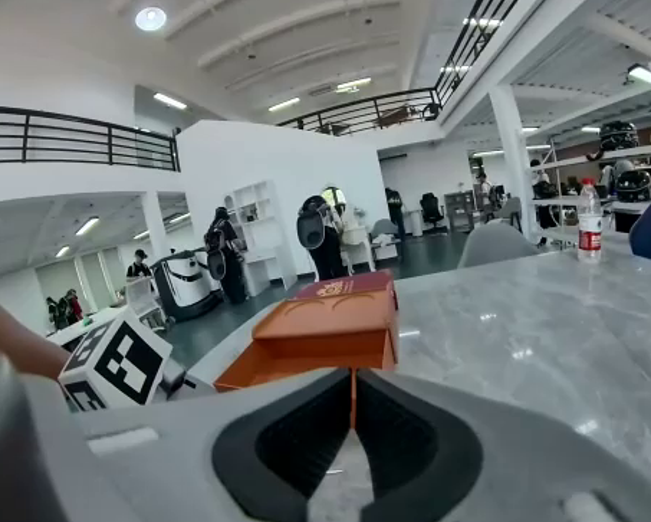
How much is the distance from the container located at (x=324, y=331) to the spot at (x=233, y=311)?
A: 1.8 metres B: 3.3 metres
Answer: B: 3.3 metres
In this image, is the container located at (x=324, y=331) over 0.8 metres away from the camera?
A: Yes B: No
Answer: B: No
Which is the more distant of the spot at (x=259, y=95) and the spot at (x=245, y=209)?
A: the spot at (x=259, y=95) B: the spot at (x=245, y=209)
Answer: A: the spot at (x=259, y=95)
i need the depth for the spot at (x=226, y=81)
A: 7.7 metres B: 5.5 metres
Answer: B: 5.5 metres
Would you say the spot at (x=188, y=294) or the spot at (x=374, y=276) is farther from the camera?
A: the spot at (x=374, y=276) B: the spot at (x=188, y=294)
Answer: B: the spot at (x=188, y=294)
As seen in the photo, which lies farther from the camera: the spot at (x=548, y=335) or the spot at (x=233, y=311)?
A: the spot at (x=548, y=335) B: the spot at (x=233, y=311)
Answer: B: the spot at (x=233, y=311)
